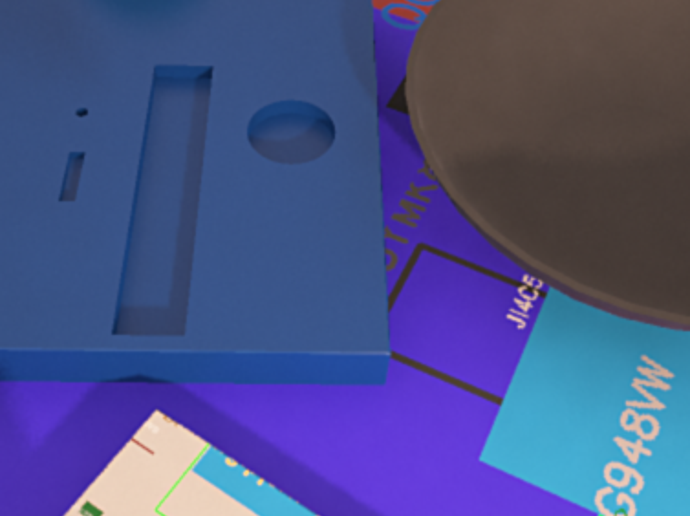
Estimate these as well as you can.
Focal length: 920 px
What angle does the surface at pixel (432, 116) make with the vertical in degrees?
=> 37°
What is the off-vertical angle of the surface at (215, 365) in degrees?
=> 0°
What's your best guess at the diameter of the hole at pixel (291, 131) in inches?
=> 1.3 in
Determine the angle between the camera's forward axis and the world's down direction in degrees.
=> 36°
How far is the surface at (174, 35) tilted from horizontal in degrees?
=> 0°
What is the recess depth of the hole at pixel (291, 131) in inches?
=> 0.3 in
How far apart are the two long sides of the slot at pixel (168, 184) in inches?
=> 0.9 in
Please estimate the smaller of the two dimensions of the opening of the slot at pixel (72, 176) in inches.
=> 0.2 in
